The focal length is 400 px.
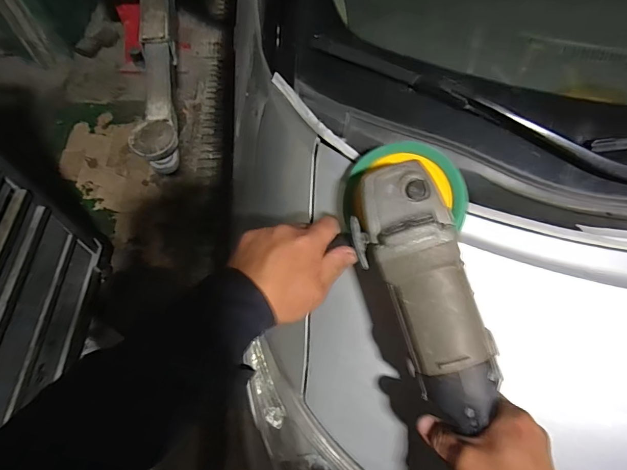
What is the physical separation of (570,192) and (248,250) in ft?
1.43

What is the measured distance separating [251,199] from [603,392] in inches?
45.60

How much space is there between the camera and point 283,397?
58.7 centimetres

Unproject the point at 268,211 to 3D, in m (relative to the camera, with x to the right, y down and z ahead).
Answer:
(-0.070, -0.038, 0.640)

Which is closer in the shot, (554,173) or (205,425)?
(554,173)

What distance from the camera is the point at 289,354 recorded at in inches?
22.23

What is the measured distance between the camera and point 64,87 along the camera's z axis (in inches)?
92.82

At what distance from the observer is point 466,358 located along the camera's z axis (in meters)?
0.35

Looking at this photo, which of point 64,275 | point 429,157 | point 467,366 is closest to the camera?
point 467,366

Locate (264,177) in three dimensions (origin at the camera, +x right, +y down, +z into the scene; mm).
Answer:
(-76, -93, 642)

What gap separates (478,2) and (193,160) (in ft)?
5.26

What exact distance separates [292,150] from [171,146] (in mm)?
674

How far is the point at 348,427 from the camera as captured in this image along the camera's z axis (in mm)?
531

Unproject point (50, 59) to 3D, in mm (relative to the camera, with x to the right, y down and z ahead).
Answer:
(-1415, -948, 2259)

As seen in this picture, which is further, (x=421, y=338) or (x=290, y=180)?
(x=290, y=180)

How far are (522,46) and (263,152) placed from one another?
1.397 feet

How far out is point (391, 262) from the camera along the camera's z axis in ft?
1.22

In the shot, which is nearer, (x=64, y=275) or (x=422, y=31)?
(x=422, y=31)

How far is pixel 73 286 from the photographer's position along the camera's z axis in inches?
53.70

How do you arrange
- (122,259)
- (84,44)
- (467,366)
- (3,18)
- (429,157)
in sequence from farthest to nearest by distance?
(84,44) > (3,18) > (122,259) > (429,157) > (467,366)

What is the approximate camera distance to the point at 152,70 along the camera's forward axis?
4.257ft

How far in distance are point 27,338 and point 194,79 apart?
1538 millimetres

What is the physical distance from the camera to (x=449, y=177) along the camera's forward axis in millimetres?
465
